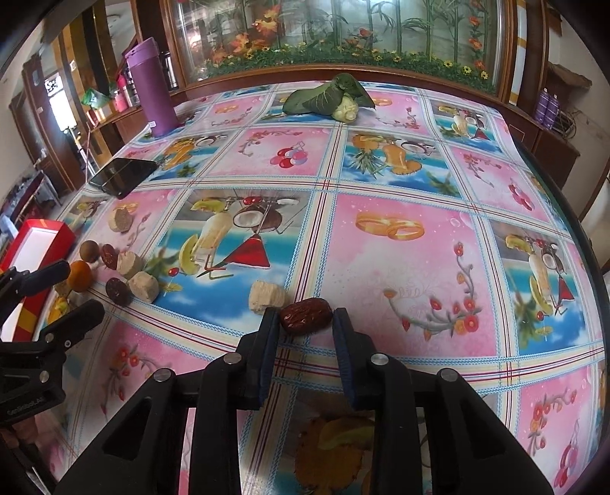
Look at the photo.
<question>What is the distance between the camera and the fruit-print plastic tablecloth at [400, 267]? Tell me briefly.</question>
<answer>Roughly 5.8 inches.</answer>
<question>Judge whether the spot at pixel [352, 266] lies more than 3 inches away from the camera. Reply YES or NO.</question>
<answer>YES</answer>
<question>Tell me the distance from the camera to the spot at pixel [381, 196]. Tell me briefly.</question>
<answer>Close to 7.5 inches.</answer>
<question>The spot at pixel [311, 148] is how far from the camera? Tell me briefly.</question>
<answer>Around 9.8 inches.</answer>
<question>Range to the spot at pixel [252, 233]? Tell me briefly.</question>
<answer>About 6.9 inches.</answer>
